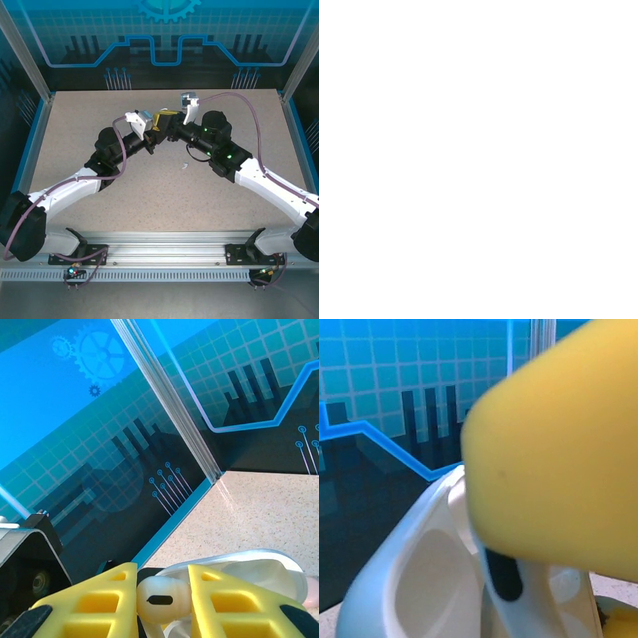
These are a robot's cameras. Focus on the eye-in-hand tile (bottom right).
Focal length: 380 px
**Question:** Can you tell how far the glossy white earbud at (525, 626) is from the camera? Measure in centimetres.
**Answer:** Around 5.5 cm

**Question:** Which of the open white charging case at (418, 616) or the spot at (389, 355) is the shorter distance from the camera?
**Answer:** The open white charging case at (418, 616)

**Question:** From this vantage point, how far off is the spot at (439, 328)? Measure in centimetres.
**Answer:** Around 61.5 cm

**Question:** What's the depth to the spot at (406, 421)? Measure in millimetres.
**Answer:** Around 612 mm

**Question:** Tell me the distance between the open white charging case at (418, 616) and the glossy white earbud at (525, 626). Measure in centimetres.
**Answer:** Around 1.9 cm

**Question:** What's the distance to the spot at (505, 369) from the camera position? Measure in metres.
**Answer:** Around 0.738 m

